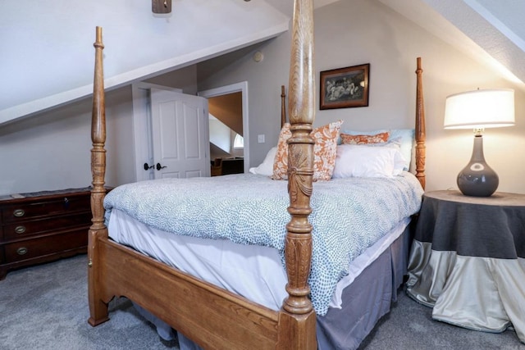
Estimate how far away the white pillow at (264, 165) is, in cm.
262.6
